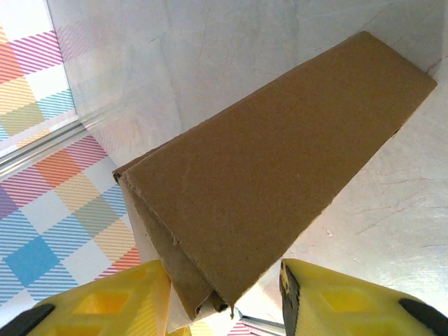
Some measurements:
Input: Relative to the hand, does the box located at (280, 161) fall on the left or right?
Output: right
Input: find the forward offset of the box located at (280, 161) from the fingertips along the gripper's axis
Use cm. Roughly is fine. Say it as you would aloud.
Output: two centimetres
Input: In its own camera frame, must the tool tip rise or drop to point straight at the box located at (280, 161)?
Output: up
